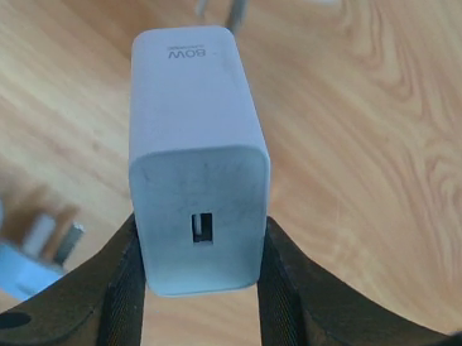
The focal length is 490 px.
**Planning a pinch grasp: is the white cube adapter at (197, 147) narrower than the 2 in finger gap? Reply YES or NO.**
YES

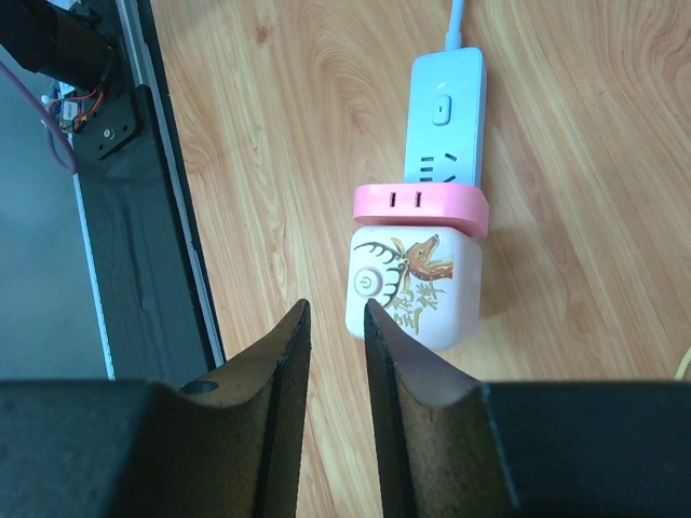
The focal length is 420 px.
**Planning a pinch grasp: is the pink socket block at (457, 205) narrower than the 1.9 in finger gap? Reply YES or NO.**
YES

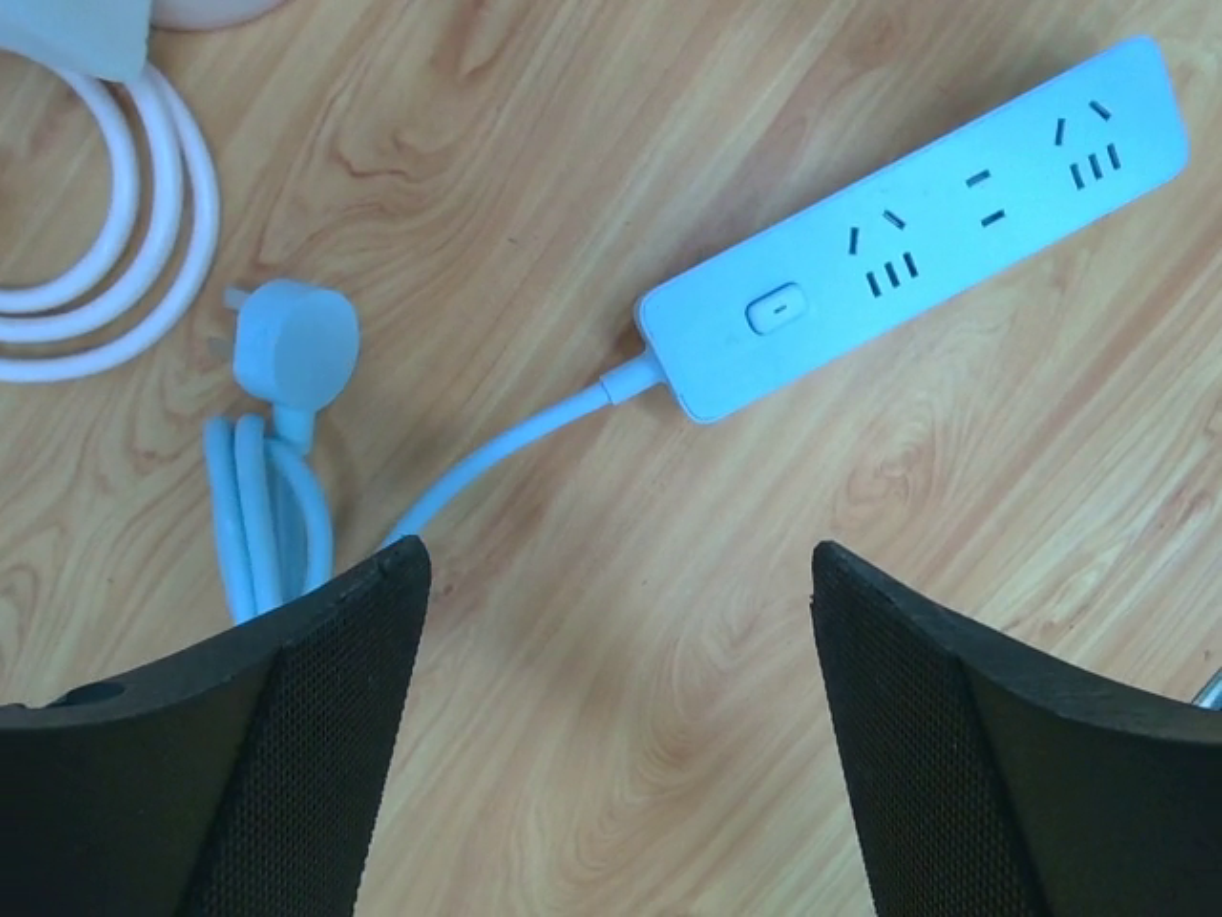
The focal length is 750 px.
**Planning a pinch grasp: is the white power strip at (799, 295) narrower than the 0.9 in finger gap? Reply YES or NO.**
NO

